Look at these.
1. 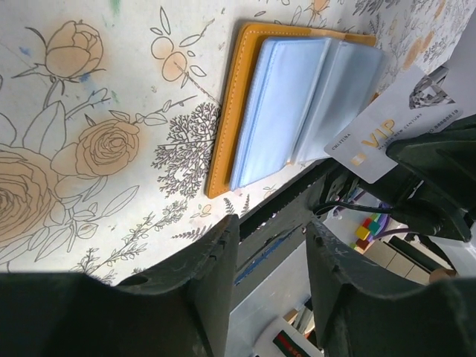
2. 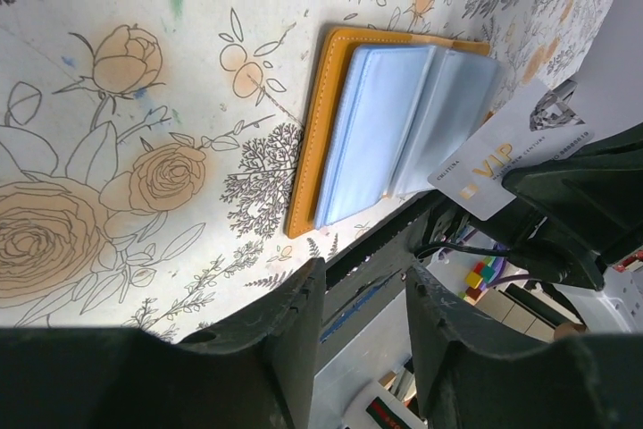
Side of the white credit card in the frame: right.
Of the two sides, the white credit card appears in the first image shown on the right.
